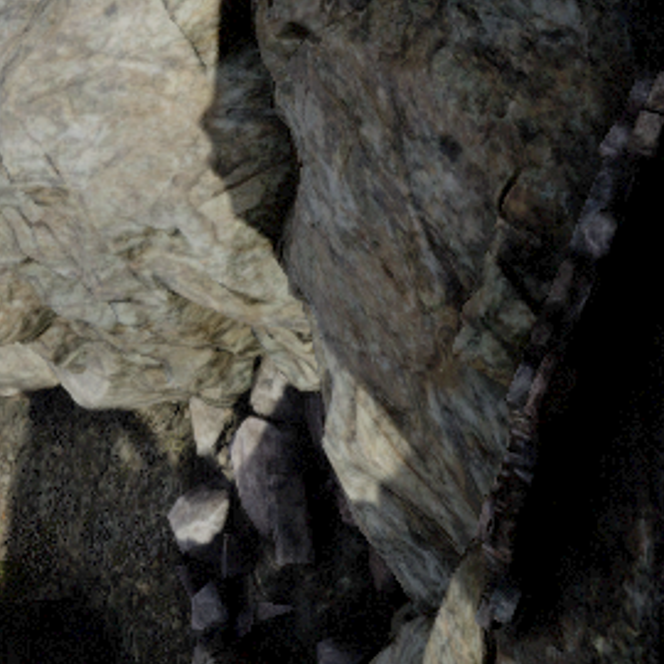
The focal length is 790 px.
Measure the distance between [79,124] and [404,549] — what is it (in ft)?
19.3

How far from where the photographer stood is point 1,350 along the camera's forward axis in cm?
1655

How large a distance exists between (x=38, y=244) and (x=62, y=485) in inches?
286

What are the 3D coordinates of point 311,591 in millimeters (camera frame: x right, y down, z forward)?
(-171, 3214, 10827)

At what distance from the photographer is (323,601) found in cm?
1073

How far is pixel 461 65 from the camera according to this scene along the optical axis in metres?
5.19

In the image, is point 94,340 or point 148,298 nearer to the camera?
point 148,298

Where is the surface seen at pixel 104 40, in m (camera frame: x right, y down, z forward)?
(-2.50, -3.29, 8.84)

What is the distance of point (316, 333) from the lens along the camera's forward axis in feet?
25.4

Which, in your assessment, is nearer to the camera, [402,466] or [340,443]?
[402,466]

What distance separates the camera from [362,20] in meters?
6.00

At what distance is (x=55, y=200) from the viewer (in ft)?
33.8

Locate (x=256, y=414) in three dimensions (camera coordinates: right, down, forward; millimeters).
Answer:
(-1052, 1161, 12632)

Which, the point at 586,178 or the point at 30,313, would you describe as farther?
the point at 30,313

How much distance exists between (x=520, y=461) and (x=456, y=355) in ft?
3.95

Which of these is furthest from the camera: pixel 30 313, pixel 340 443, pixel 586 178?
pixel 30 313

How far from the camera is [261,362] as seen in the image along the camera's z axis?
11.6 meters

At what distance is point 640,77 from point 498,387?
246cm

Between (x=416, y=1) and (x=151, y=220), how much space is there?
4507mm

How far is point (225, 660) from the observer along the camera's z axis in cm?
1137

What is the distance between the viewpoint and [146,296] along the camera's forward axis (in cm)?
1015

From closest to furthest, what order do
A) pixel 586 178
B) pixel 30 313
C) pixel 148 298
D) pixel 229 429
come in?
pixel 586 178 < pixel 148 298 < pixel 30 313 < pixel 229 429

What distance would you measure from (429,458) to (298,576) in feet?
17.8
